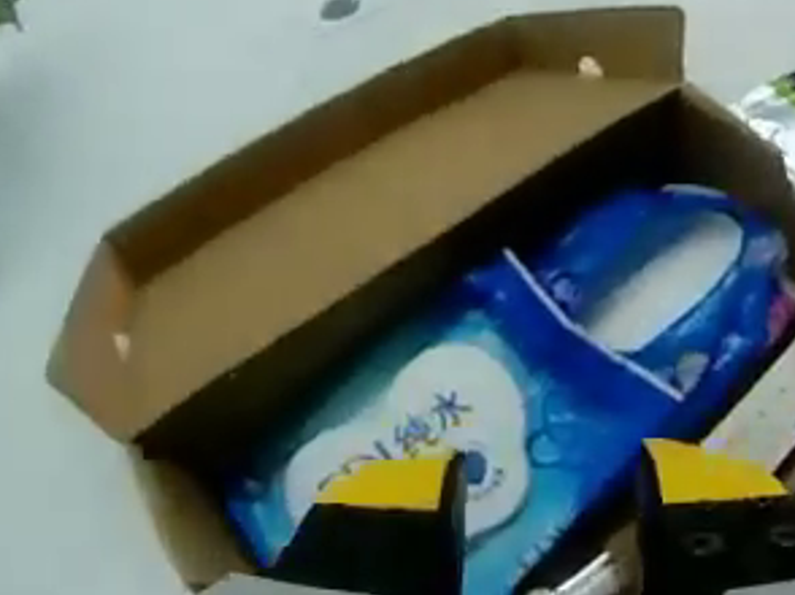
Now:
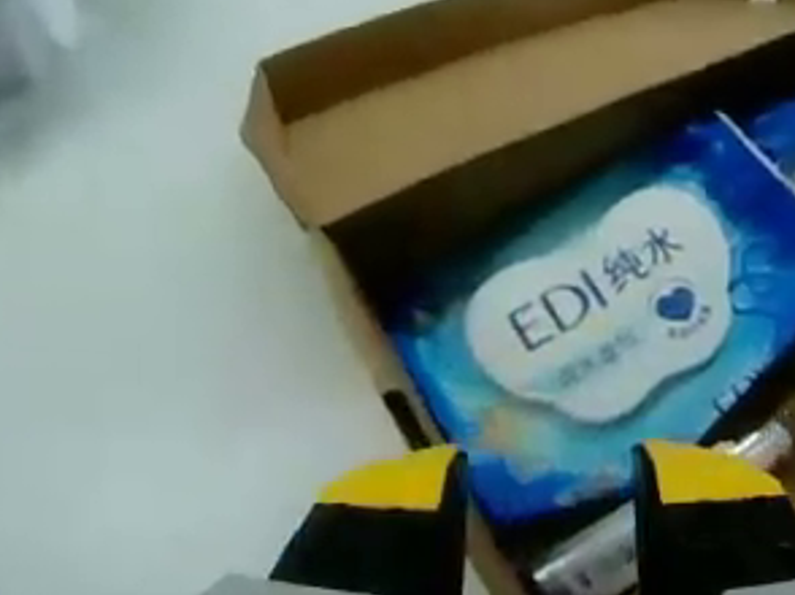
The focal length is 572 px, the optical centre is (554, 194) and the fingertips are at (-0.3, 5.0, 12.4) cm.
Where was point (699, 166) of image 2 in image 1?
[490, 314]
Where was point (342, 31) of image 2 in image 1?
[171, 189]
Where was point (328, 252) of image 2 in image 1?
[142, 462]
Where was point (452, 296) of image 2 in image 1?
[272, 466]
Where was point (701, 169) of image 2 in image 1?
[493, 316]
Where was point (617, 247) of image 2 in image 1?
[407, 414]
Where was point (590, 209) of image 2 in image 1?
[381, 375]
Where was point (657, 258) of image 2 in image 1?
[445, 423]
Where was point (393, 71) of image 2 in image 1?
[229, 215]
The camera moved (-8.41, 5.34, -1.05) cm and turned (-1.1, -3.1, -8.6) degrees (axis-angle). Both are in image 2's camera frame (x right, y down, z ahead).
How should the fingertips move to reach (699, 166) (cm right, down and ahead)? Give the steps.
In image 1: (490, 314)
Lens distortion: small
Without the rotation = (490, 314) rotated by (1.1, 3.1, 8.6) degrees = (505, 294)
Parallax in x = 505 - 699 = -194 px
Pixels from centre = 505 - 554 = -49 px
Depth = (focal length * move right - pixels from centre * move ahead) / parallax = (572 * (-8.41) - (-49) * (-1.05)) / (-194) = (-4810.52 - 51.45) / (-194) = -4861.97 / (-194) = 25.1 cm
Right of the camera: about 6.5 cm
Down from the camera: about -1.3 cm
Offset = (right, down, depth) - fingertips = (6.5, -1.3, 25.1) - (-0.3, 5.0, 12.4) = (6.8, -6.3, 12.7) cm
Between the fingers? no
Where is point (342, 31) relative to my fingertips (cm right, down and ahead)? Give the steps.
In image 1: (171, 189)
Lens distortion: too large to triangulate
Depth: about 29.6 cm
Right of the camera: about -11.9 cm
Down from the camera: about -9.2 cm
Offset = (right, down, depth) - fingertips = (-11.9, -9.2, 29.6) - (-0.3, 5.0, 12.4) = (-11.6, -14.2, 17.2) cm
Between the fingers? no
